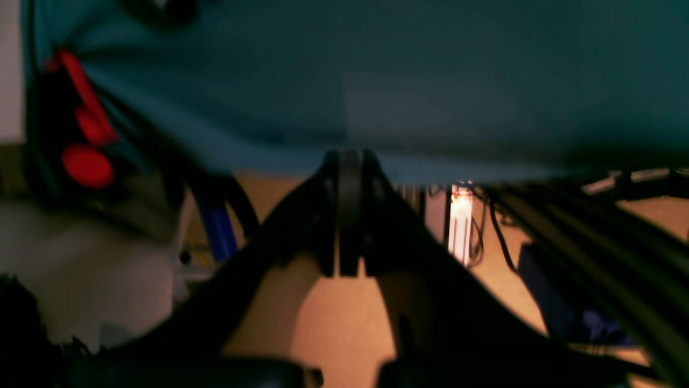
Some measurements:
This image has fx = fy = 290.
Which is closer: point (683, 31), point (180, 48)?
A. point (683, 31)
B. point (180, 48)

A.

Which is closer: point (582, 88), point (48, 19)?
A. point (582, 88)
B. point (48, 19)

A.

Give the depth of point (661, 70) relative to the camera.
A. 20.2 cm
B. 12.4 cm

B.

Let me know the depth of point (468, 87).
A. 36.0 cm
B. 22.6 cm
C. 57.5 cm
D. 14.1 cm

D.

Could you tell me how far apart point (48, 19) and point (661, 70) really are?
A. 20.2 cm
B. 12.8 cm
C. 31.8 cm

C.

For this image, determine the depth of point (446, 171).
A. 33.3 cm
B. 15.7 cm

B.

